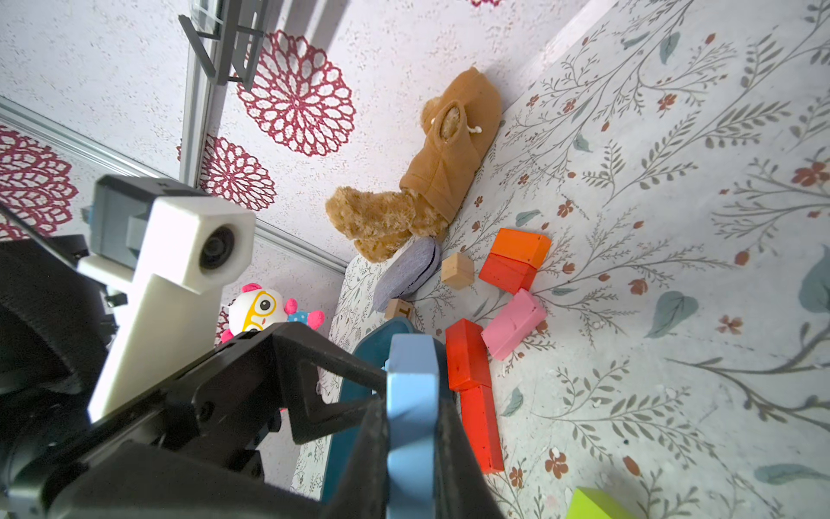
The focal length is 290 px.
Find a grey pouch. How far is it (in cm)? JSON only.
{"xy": [416, 265], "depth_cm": 41.9}
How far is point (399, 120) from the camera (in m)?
0.530
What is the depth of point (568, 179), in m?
0.297
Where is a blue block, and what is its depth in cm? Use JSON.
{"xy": [410, 444], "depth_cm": 7.8}
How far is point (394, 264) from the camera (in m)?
0.469
